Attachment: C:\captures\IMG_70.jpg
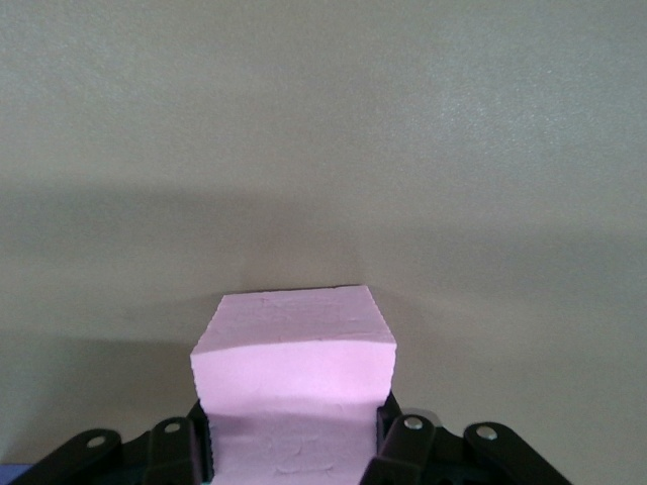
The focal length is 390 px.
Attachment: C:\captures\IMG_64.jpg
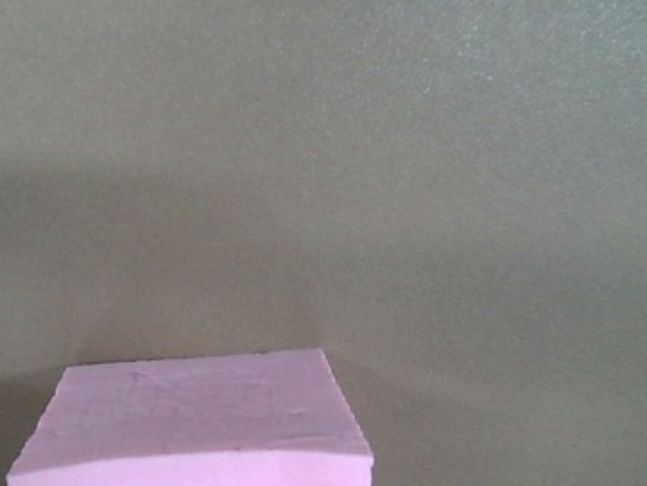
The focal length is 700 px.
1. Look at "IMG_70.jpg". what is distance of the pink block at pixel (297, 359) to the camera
11.5 centimetres
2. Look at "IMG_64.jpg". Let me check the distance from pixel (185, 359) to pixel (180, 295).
1.6 centimetres
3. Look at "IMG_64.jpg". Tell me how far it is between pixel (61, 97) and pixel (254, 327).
7.0 centimetres
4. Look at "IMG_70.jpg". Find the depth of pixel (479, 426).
11.0 centimetres
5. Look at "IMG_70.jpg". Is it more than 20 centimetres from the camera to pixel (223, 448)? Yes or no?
No
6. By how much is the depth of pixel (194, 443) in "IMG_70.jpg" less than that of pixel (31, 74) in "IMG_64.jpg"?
4.2 centimetres
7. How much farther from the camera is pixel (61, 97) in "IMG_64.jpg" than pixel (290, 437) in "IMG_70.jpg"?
3.5 centimetres
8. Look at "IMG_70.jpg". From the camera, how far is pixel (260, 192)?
16.9 centimetres
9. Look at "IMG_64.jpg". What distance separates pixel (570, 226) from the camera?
17.8 centimetres
